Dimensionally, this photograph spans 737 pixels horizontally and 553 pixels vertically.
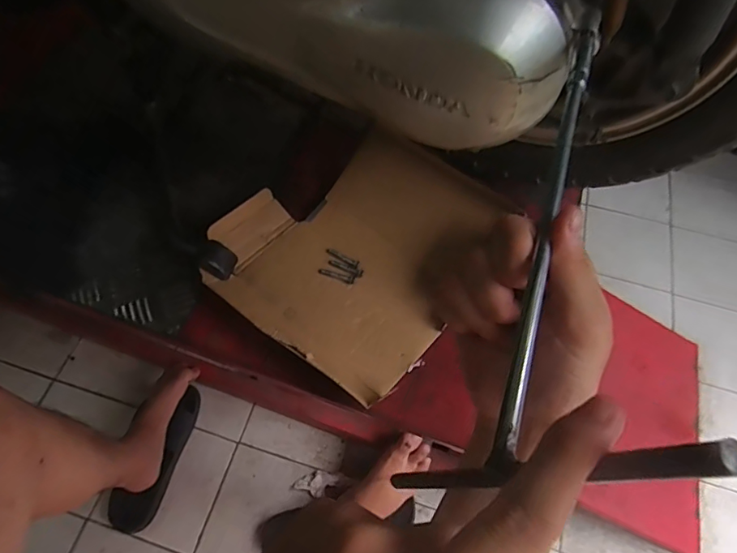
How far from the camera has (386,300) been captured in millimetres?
539

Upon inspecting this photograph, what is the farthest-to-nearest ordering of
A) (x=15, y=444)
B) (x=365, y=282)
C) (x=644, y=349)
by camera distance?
(x=644, y=349) > (x=365, y=282) > (x=15, y=444)

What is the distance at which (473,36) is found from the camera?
0.308m

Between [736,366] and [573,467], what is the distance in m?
1.110

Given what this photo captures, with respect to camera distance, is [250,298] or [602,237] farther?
[602,237]

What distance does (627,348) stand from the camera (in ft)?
3.192

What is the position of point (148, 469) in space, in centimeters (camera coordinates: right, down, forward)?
(-36.0, 31.4, 77.7)

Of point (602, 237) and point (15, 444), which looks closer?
point (15, 444)

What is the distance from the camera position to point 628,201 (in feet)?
3.964

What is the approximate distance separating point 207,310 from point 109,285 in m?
0.116

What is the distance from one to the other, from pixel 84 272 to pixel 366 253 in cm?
32.1

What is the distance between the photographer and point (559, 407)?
22.2 centimetres

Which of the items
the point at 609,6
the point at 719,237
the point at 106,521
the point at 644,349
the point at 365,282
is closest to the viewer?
the point at 609,6

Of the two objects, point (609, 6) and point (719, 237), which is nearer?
point (609, 6)

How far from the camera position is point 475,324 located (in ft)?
0.854

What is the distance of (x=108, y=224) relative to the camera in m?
0.559

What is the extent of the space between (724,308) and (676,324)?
0.108 meters

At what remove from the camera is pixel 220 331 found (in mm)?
516

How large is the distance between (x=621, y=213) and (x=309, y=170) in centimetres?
88.8

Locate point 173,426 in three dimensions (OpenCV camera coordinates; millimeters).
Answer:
(-355, 270, 865)

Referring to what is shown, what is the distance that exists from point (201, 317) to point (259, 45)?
0.287 metres

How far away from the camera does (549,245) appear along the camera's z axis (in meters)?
0.233

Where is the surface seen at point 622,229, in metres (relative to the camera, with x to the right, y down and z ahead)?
(0.585, -0.110, 1.179)
